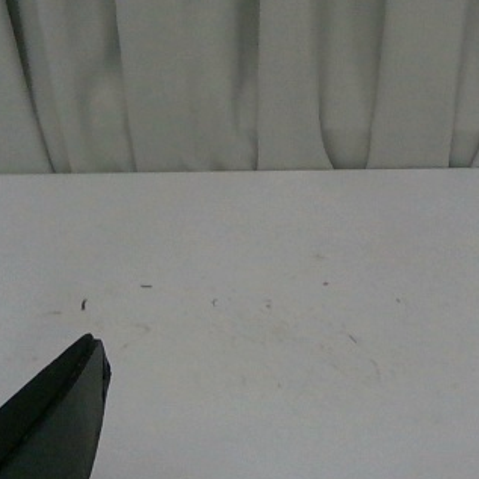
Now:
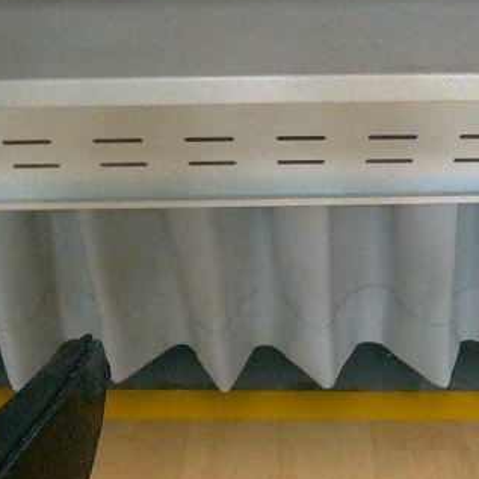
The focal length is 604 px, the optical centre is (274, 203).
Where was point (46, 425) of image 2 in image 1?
on the gripper
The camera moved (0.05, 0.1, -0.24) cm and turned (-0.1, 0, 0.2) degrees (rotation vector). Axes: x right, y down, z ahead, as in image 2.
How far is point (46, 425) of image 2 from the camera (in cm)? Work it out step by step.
In image 1: it moves with the camera, so can't triangulate
Depth by eye: about 7.8 cm
